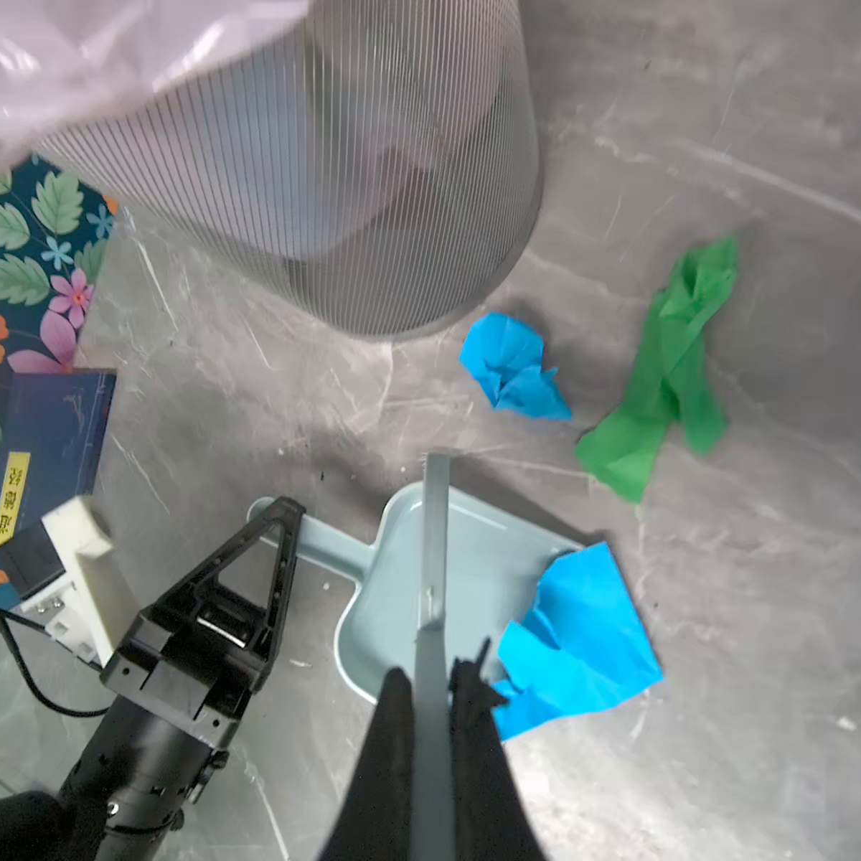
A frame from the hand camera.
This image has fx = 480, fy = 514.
> If I put my fingers on the right side of the green scrap seen at (668,374), from the camera's view, are they between the green scrap seen at (668,374) and the smaller blue scrap seen at (511,368)?
no
> Splitting the picture with one vertical line so the green scrap seen at (668,374) and the smaller blue scrap seen at (511,368) land on different sides, which side gets the smaller blue scrap seen at (511,368): left or right?
left
> Measuring in pixels up from the bottom edge of the photo, is the large blue paper scrap seen at (578,641) at a greater height than the green scrap seen at (668,374)?
no
